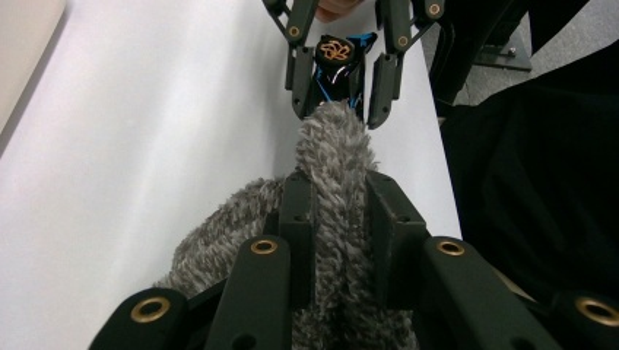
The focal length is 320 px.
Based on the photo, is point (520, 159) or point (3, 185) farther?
point (520, 159)

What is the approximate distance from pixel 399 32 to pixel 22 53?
9.55 inches

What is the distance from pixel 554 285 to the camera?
0.261 m

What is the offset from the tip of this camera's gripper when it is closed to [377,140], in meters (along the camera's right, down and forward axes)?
(0.040, -0.033, 0.117)

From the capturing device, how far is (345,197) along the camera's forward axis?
0.089 m

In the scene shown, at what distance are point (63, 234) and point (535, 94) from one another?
443 mm

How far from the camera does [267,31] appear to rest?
0.895 ft

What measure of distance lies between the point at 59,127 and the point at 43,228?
0.071 meters

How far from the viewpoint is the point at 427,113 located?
0.813 feet

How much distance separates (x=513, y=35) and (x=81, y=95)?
5.227 ft

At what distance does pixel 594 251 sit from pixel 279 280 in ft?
0.941

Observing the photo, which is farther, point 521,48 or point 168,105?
point 521,48

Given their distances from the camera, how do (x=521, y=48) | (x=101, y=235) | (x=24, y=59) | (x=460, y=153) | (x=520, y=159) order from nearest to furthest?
(x=101, y=235) < (x=24, y=59) < (x=520, y=159) < (x=460, y=153) < (x=521, y=48)

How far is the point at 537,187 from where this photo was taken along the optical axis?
280 millimetres

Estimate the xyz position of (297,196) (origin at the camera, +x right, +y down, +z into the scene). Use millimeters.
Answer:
(-3, 5, 82)

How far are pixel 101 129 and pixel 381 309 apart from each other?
0.218 metres

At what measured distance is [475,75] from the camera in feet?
3.989

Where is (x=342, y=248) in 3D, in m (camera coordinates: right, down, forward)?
(0.009, 0.020, 0.085)

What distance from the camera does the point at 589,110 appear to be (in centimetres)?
27.8

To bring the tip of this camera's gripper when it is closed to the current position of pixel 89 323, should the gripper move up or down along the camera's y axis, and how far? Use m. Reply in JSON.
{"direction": "down", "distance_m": 0.069}

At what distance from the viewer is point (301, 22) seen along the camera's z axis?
6.53 inches

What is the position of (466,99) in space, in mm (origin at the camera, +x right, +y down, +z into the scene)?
(573, -276, 1153)

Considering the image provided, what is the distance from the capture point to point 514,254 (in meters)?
0.277

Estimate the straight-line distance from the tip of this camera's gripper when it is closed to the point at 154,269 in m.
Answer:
0.123

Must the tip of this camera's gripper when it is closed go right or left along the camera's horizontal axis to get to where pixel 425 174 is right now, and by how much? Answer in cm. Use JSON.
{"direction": "right", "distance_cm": 7.2}

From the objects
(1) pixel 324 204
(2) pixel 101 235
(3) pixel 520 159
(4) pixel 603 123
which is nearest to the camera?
(1) pixel 324 204

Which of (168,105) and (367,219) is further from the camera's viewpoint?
(168,105)
